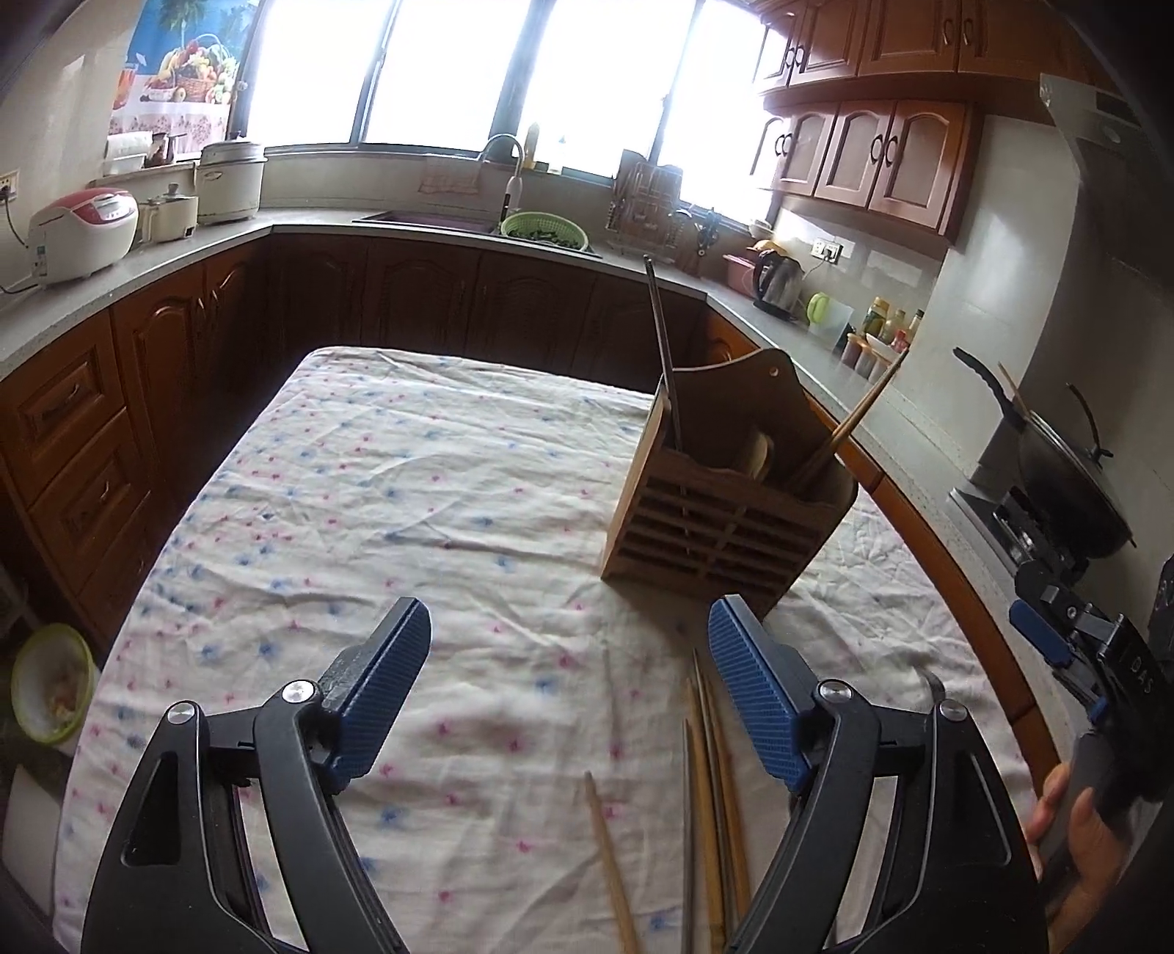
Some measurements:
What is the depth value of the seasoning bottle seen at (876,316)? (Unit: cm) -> 112.2 cm
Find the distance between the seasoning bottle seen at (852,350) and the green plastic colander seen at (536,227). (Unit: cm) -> 113.1 cm
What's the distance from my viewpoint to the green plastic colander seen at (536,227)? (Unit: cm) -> 144.0 cm
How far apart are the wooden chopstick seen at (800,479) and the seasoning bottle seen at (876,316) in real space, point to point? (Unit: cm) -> 127.4 cm
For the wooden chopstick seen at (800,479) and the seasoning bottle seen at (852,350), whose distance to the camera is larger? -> the seasoning bottle
